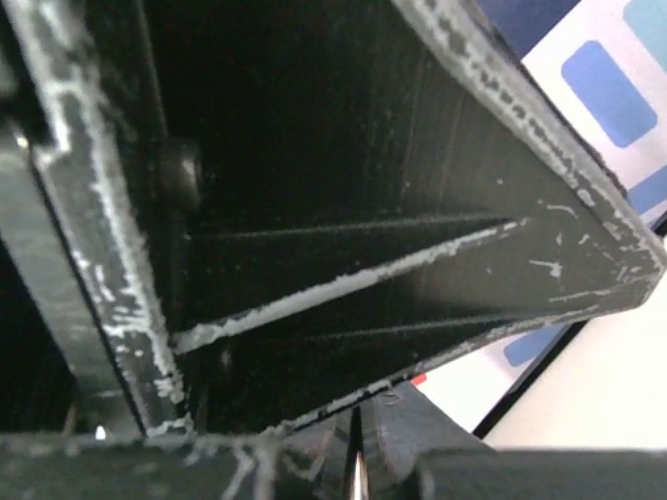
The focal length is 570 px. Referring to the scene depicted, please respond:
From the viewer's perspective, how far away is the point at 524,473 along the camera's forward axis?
0.03 metres

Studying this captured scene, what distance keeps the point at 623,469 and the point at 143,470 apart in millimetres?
27

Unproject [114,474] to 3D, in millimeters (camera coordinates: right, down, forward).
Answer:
(-12, 13, 32)

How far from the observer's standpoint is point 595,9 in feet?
0.42

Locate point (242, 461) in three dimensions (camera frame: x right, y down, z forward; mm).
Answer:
(-5, 12, 33)

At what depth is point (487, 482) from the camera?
0.101 feet

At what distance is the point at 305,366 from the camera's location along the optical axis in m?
0.08

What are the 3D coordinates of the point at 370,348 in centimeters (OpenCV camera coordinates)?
(0.6, 1.4, 8.3)

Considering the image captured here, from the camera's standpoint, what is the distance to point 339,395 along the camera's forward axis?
0.08 meters

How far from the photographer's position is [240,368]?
0.264 ft

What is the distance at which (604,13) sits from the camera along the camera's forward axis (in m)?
0.13

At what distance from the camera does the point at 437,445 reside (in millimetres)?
75

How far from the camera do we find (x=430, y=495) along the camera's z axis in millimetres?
32
